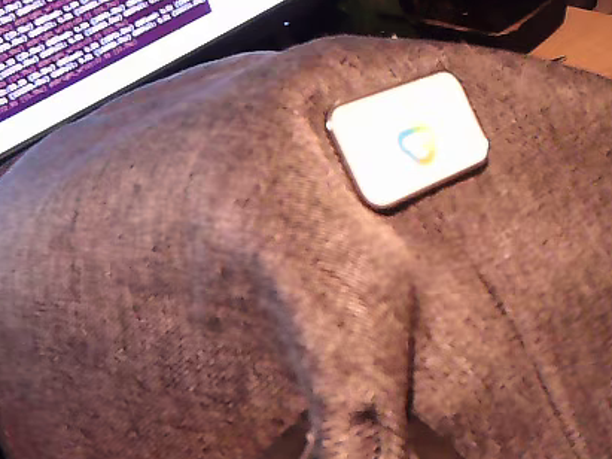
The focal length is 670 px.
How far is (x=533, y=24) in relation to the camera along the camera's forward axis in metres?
0.664

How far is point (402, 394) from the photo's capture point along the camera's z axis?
0.357 feet

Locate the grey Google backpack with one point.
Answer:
[222, 316]

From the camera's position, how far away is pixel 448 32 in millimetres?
670

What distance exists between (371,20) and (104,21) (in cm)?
27.4

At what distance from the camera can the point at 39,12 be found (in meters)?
0.479

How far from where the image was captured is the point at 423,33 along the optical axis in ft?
2.248

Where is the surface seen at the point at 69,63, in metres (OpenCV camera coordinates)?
(-0.169, -0.118, 0.502)

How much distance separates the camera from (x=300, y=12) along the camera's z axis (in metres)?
0.606

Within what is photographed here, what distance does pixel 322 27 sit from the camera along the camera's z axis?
681mm

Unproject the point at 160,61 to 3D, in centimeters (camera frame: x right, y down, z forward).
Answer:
(-11.3, -13.0, 54.2)

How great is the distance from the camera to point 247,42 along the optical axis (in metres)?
0.584
